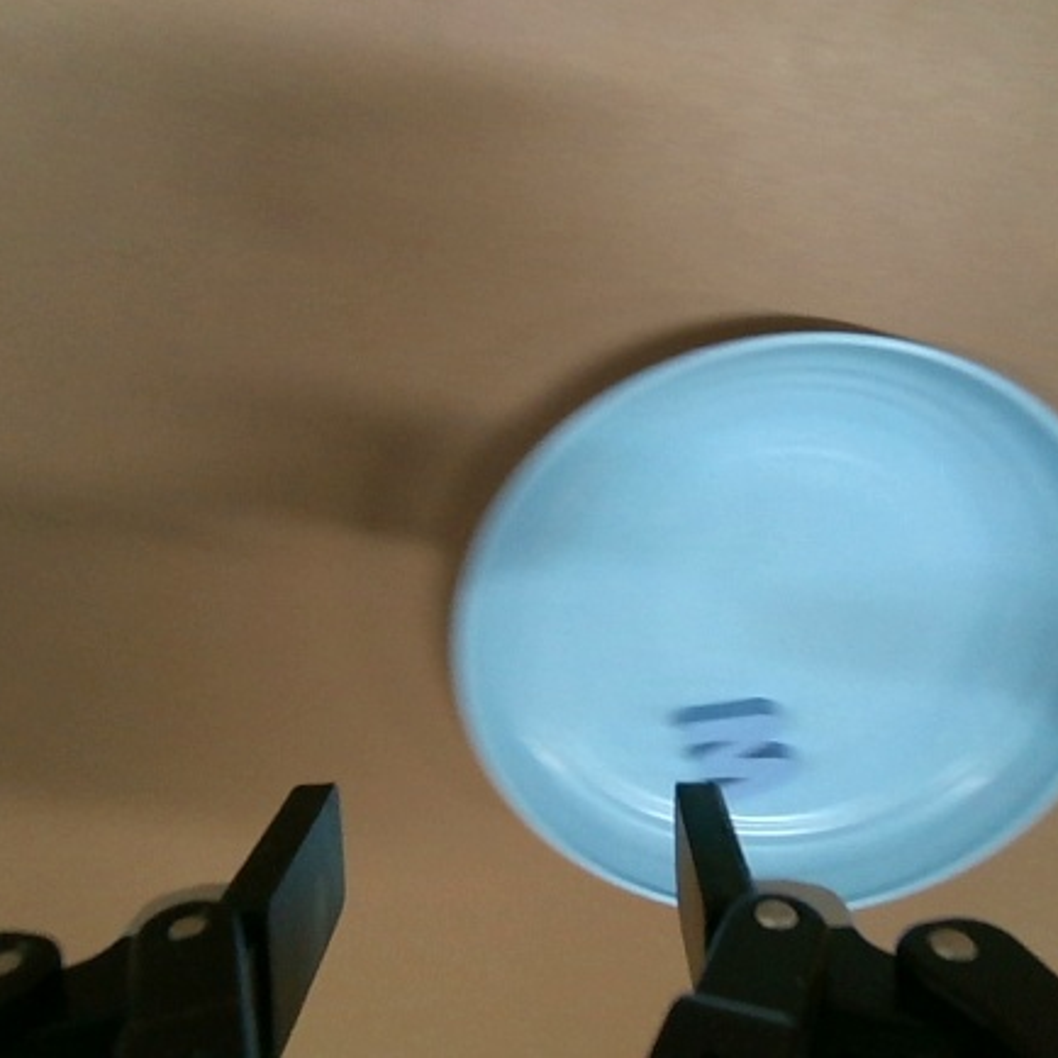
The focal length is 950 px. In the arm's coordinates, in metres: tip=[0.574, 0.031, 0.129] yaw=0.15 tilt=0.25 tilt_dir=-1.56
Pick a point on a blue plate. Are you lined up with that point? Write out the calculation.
Blue plate: pixel (815, 571)
Where the gripper would land: (541, 532)
Offset right in the image ≈ 0.082 m
Offset up in the image ≈ -0.017 m
Image right, in the arm's axes = (cos(yaw), sin(yaw)) = (cos(0.15), sin(0.15)) = (0.989, 0.149)
Image up, in the arm's axes = (-sin(yaw), cos(yaw)) = (-0.149, 0.989)
Move = offset right · image right + offset up · image up = 0.082 · (0.989, 0.149) + (-0.017) · (-0.149, 0.989) = (0.084, -0.005) m
Target = tip + move = (0.574, 0.031) + (0.084, -0.005) = (0.658, 0.026) m
Length of the move = √(0.084² + (-0.005)²) = 0.084 m
Lined up (within 0.02 m)? 0.084 ≥ 0.02, so no
